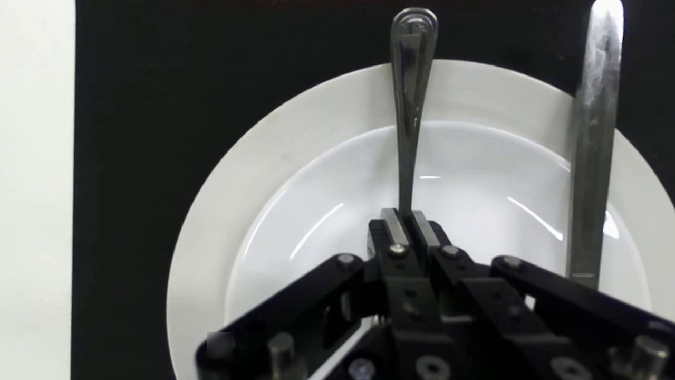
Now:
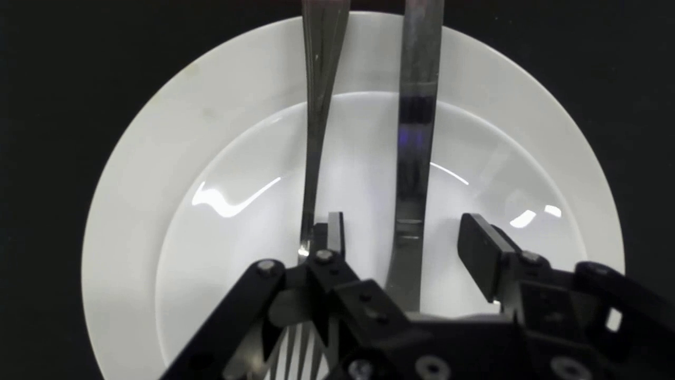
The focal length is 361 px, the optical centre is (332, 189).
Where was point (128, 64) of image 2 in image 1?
[203, 108]
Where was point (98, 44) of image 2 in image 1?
[174, 89]
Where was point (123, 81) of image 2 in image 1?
[198, 123]
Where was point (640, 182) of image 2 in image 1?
out of view
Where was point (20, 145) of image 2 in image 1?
[100, 186]
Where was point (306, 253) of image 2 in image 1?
hidden
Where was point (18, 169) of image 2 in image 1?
[97, 207]
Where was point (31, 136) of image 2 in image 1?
[110, 177]
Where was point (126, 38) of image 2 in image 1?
[201, 83]
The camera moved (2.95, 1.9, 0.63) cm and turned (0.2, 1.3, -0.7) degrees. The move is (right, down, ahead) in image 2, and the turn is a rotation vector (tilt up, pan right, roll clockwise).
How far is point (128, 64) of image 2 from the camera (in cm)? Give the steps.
In image 1: (203, 108)
Lens distortion: small
Without the rotation = (203, 108) rotated by (-0.2, -1.3, 0.7) degrees = (195, 107)
Parallax in x = 195 - 128 = 67 px
Pixels from centre = 195 - 332 = -137 px
Depth = (focal length · move right - pixels from centre · move ahead) / parallax = (361 · 2.95 - (-137) · 0.63) / 67 = (1064.95 - (-86.31)) / 67 = 1151.26 / 67 = 17.2 cm
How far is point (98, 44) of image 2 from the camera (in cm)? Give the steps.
In image 1: (174, 89)
Lens distortion: small
Without the rotation = (174, 89) rotated by (-0.2, -1.3, 0.7) degrees = (166, 87)
Parallax in x = 166 - 98 = 68 px
Pixels from centre = 166 - 332 = -166 px
Depth = (focal length · move right - pixels from centre · move ahead) / parallax = (361 · 2.95 - (-166) · 0.63) / 68 = (1064.95 - (-104.58)) / 68 = 1169.53 / 68 = 17.2 cm
